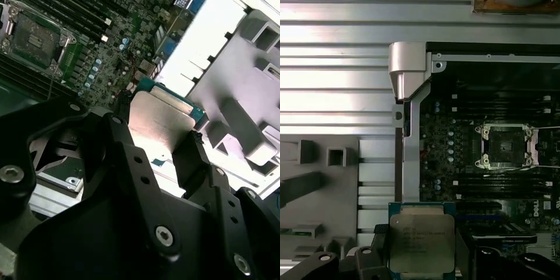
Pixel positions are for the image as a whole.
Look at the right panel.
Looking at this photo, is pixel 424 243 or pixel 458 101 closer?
pixel 424 243

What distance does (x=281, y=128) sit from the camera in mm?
383

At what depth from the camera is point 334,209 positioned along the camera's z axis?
1.236 ft

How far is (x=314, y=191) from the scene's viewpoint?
0.38 m

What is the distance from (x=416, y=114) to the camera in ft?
0.79

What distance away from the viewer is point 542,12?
1.357 feet

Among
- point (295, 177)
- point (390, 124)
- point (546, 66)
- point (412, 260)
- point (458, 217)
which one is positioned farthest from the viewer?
point (390, 124)

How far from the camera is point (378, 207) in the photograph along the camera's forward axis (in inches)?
15.22

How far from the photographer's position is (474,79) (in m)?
0.32

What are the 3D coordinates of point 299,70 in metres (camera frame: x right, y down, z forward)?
(-0.209, -0.121, 0.389)

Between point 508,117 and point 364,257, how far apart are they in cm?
34.1

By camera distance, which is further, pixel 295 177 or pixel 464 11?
pixel 464 11

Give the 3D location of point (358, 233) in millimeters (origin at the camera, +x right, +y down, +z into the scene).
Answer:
(-104, 157, 383)

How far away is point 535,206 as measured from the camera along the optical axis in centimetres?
38.3

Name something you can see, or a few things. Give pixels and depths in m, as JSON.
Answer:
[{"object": "cpu", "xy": [420, 241], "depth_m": 0.149}]

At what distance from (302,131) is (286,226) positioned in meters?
0.16

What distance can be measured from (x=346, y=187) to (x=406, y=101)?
213 mm

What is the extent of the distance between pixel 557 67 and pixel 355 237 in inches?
14.70
